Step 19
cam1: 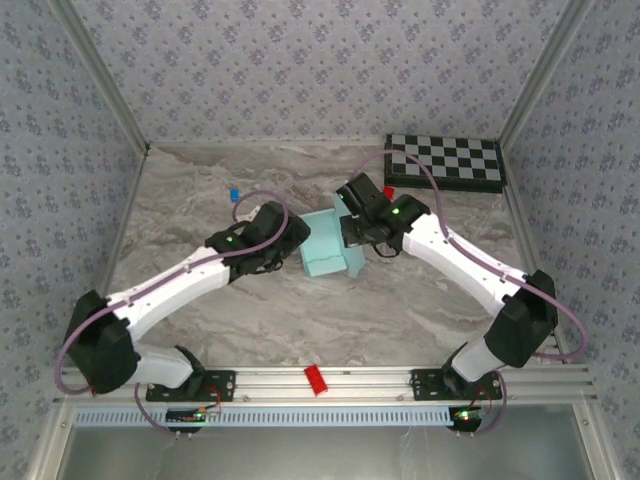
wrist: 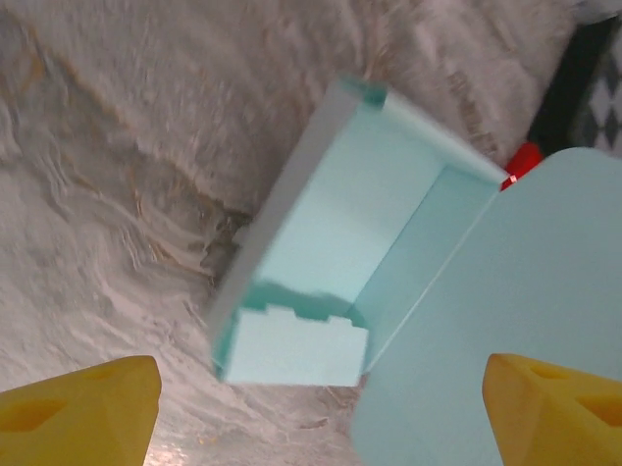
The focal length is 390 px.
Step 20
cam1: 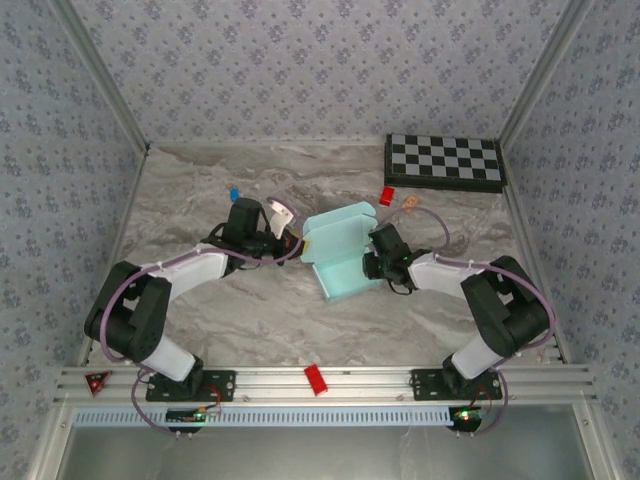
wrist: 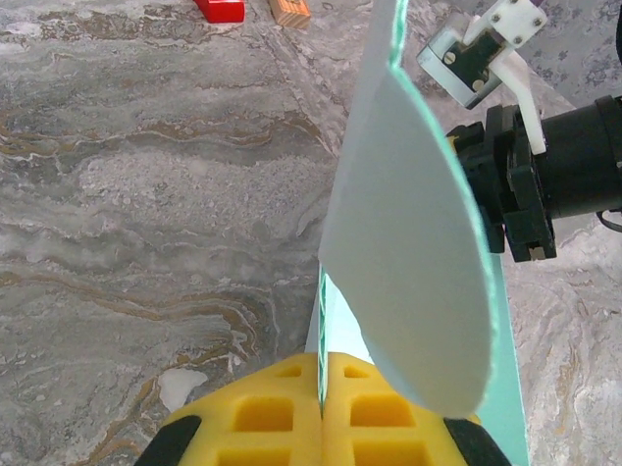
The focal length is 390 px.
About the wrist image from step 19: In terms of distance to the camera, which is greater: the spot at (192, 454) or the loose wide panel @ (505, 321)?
the spot at (192, 454)
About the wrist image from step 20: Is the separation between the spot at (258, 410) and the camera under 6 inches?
yes
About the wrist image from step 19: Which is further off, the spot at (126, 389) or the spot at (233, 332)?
the spot at (233, 332)
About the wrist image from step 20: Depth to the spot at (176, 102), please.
~10.1 inches
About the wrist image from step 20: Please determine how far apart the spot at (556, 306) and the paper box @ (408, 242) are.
~12.9 inches
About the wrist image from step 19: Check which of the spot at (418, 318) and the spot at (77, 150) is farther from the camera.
the spot at (418, 318)
